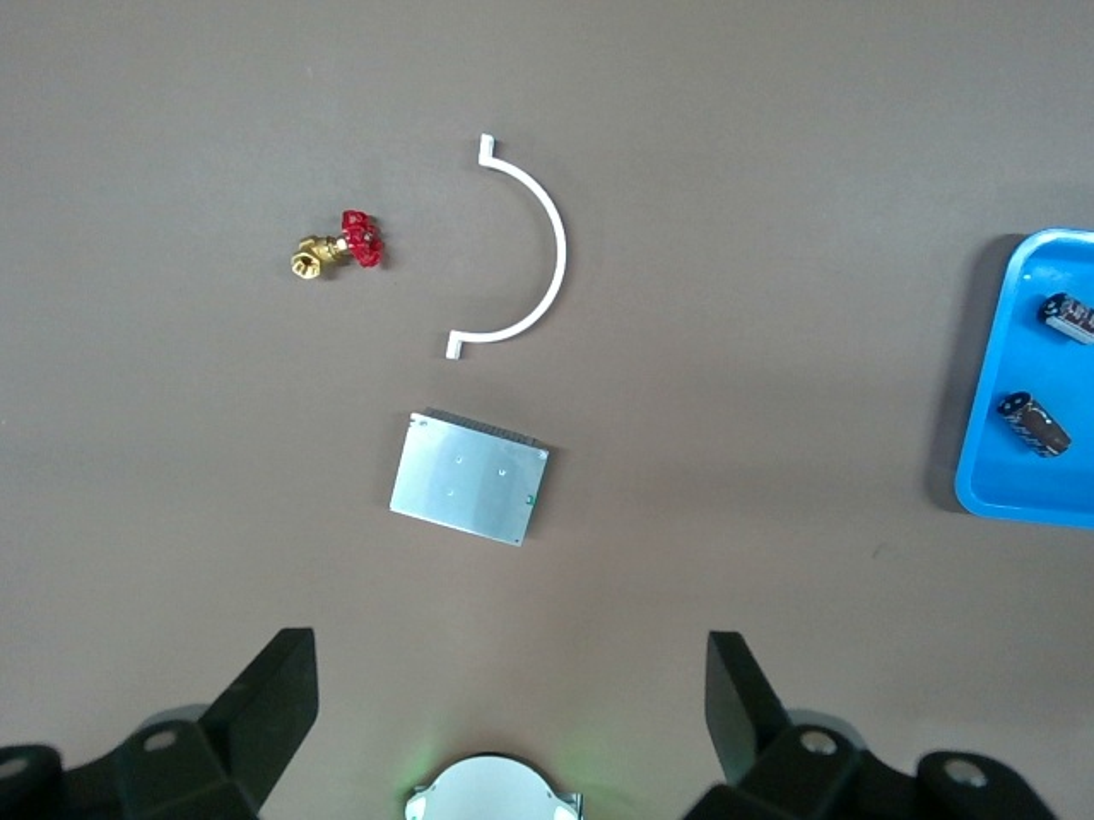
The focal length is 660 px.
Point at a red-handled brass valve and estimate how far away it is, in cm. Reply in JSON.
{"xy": [359, 240], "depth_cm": 56.3}
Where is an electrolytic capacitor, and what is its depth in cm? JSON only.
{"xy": [1019, 409], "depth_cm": 59.4}
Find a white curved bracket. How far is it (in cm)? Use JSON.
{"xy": [488, 161], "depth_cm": 57.2}
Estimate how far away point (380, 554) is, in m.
0.675
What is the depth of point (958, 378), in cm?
61.9
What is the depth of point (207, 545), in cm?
67.8
